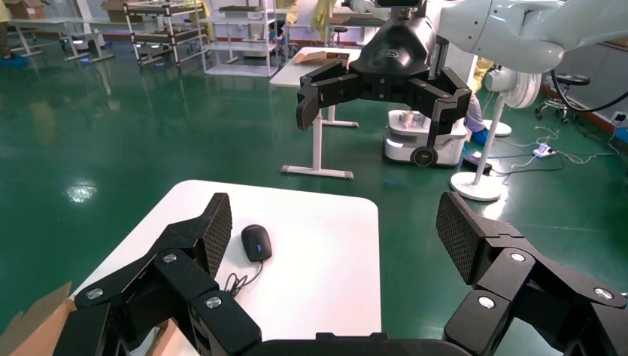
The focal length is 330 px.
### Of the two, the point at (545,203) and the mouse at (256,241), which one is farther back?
My answer is the point at (545,203).

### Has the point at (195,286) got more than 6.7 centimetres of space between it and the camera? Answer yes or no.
yes

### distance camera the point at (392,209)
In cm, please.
Around 208.2 centimetres.

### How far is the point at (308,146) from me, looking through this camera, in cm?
Depth: 284.1 centimetres.

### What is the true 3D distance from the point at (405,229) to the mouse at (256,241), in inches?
They're about 55.3 inches apart.

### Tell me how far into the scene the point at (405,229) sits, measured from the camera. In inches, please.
About 75.8 inches.

